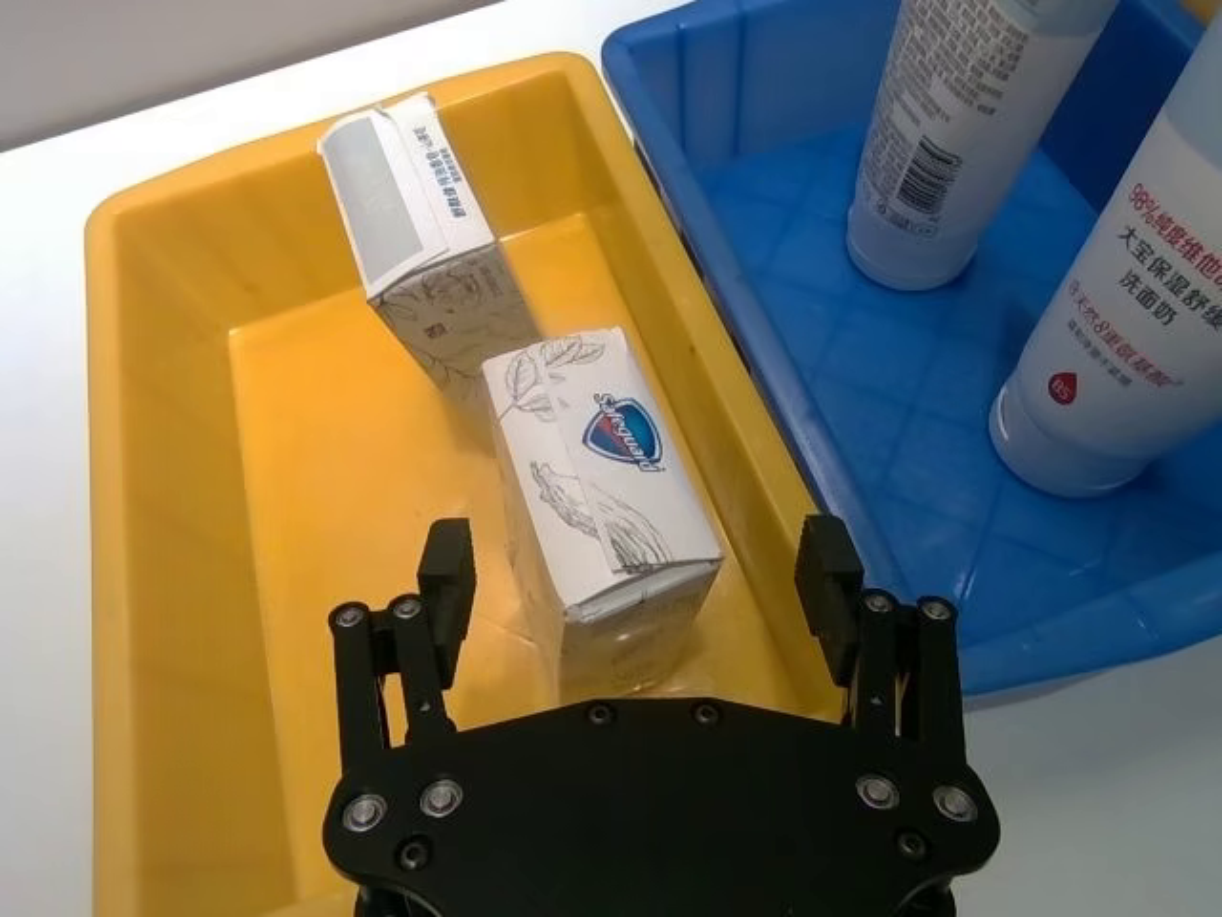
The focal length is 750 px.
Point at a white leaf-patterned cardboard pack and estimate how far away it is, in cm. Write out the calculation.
Position in the image: (430, 258)
Opposite edges: (363, 280), (486, 223)
Span in pixels = sqrt((486 - 363)**2 + (280 - 223)**2) = 136 px
True span ~ 3.3 cm
Depth = focal length * true span / span in pixels = 750 * 3.3 / 136 = 18.2 cm
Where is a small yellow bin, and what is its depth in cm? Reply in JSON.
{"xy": [281, 457], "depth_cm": 28.2}
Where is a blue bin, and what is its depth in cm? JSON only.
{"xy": [745, 94], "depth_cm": 29.4}
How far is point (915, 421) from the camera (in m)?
0.26
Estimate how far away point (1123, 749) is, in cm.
21.4
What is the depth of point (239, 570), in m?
0.25
